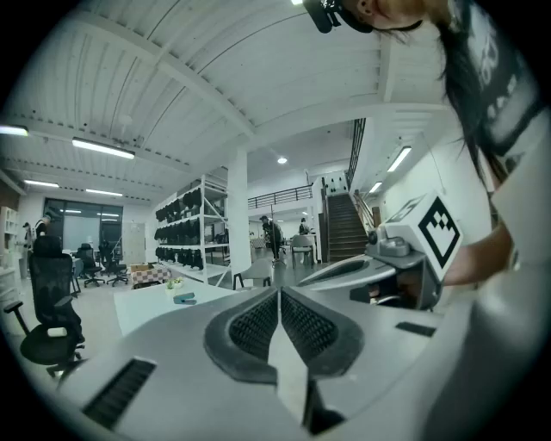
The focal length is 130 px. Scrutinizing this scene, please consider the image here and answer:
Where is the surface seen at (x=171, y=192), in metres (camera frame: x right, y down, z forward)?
(-3.662, -0.998, 3.755)

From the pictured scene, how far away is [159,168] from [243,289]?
3513 mm

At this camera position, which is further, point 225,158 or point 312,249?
point 312,249

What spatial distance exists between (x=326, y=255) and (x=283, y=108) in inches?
130.10

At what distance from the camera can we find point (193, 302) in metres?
0.568

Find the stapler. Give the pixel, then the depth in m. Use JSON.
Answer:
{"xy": [185, 301], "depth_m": 0.558}

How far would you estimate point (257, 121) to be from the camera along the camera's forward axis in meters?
1.828

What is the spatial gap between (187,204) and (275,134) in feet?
5.686

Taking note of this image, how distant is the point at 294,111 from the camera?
1663 mm

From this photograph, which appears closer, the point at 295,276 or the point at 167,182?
the point at 295,276

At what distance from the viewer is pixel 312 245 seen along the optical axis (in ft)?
9.998

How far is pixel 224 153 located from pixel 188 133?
0.816 metres

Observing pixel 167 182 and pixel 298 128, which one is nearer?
pixel 298 128

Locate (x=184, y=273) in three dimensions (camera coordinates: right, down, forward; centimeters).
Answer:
(-148.3, 84.6, 175.3)

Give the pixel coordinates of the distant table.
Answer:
(151, 311)

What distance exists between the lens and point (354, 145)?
3715 mm

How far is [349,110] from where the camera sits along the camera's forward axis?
137.0 centimetres

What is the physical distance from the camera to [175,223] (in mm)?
1935

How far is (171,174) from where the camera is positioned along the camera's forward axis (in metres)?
2.905
